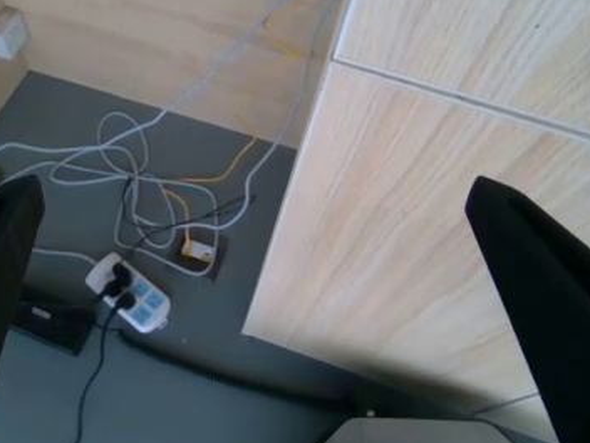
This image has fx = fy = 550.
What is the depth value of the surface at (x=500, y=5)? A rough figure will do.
0.34 meters
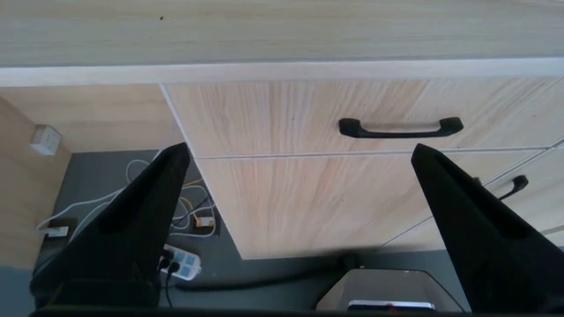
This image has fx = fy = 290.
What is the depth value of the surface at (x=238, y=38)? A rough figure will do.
0.22 meters
